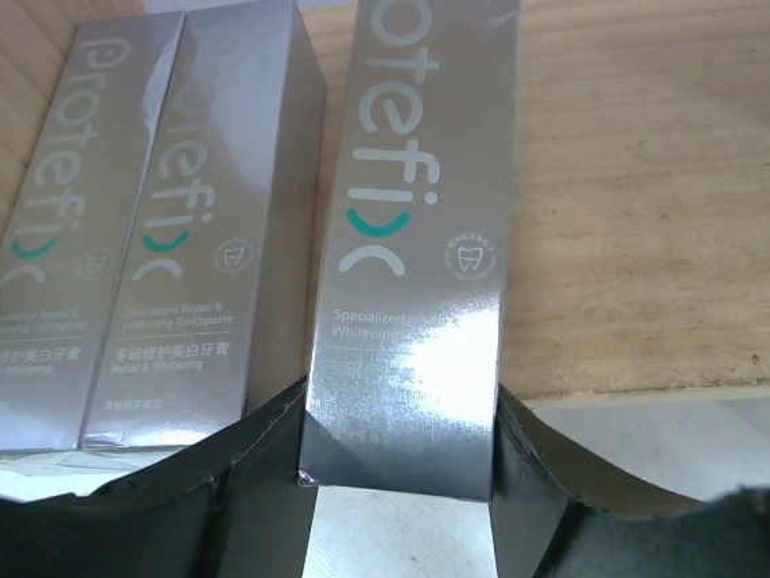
Say how far the tool tip is from the silver-grey toothpaste carton at 205,337.
Answer: 0.056 m
